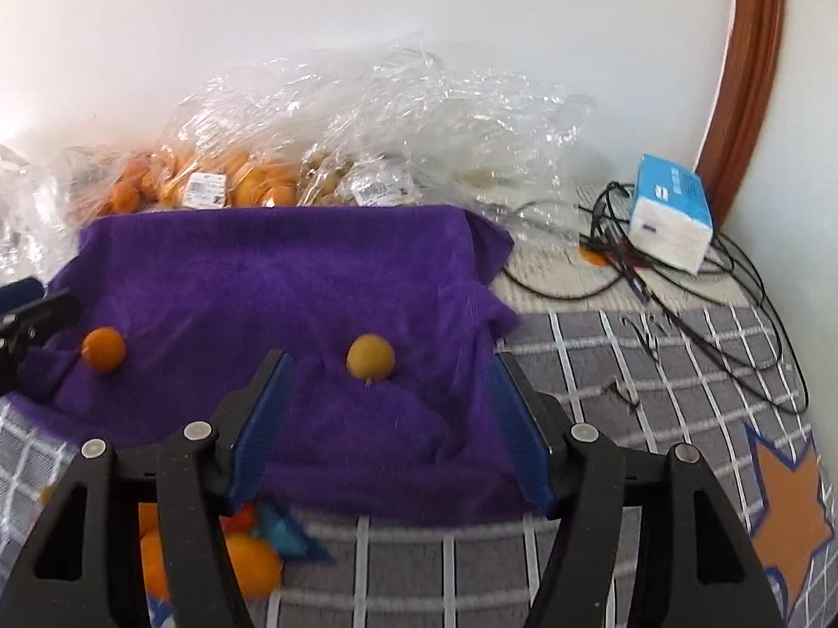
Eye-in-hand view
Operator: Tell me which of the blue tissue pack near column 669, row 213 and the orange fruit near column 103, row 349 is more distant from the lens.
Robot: blue tissue pack
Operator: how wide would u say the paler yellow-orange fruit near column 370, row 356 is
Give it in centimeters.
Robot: 2.8
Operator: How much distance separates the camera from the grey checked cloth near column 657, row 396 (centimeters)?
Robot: 19.6
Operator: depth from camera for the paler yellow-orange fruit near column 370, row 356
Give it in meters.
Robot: 0.206
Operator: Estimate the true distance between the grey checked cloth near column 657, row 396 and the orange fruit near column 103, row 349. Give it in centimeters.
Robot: 37.5
